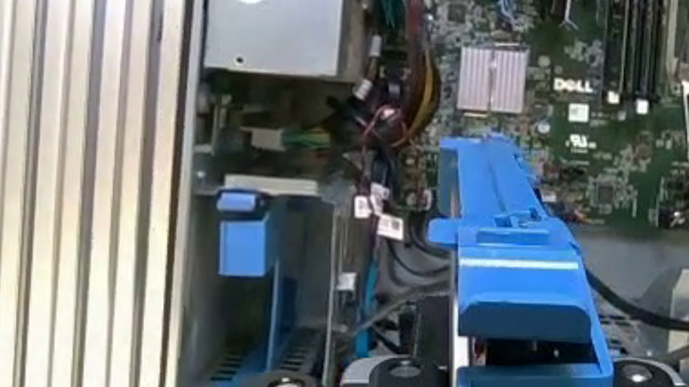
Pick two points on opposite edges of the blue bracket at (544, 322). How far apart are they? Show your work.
Physical size ~ 2.1 cm
Edge pixels: (459, 334), (596, 315)
Size in pixels = sqrt((596 - 459)**2 + (334 - 315)**2) = 138 px
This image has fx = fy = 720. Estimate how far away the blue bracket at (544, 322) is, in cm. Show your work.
Depth = focal length * physical size / size in pixels = 720 * 2.1 / 138 = 11.0 cm
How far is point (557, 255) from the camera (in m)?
0.121
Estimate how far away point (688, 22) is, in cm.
48.8
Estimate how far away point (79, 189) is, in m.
0.506
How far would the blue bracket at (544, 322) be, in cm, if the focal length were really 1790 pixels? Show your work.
Depth = focal length * physical size / size in pixels = 1790 * 2.1 / 138 = 27.2 cm
